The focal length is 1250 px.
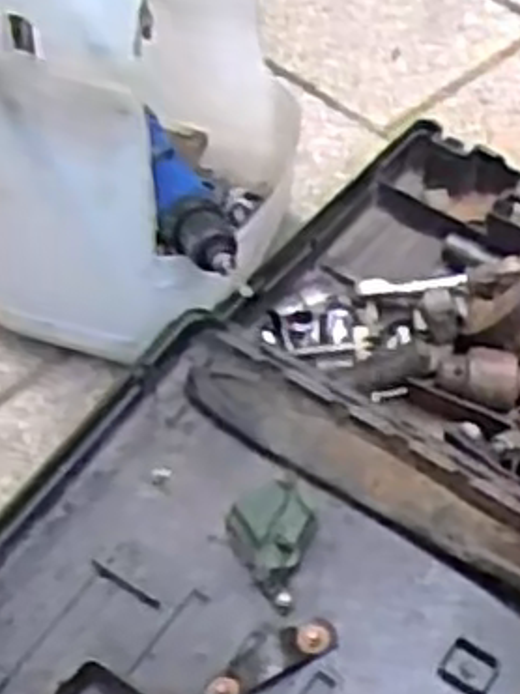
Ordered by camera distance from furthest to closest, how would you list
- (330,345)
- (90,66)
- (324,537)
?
(330,345) > (324,537) > (90,66)

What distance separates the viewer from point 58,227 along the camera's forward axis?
786mm

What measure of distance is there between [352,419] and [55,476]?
0.186m

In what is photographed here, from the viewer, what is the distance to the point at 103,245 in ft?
2.587

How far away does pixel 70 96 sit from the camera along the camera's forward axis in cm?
70.6

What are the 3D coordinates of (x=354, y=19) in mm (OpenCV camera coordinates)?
(89, -305, 1169)

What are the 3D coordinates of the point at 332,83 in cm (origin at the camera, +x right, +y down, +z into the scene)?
(6.3, -23.0, 109.5)

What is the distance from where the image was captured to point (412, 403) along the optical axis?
2.804ft

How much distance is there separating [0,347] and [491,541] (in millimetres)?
369

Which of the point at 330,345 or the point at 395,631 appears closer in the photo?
the point at 395,631

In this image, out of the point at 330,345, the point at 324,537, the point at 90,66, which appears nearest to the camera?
the point at 90,66

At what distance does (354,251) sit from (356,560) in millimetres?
325

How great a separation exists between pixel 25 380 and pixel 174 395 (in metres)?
0.124

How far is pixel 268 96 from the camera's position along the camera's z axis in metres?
0.911

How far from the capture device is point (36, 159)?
29.71 inches

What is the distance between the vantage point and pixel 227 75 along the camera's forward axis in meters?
0.909

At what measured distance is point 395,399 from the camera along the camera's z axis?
0.859 metres

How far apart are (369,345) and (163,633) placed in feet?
0.801

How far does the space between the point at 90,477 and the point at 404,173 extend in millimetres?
374

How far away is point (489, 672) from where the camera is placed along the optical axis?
2.310 ft

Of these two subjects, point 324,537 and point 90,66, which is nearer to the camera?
point 90,66

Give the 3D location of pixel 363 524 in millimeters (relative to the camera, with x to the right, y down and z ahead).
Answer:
(63, 107, 754)
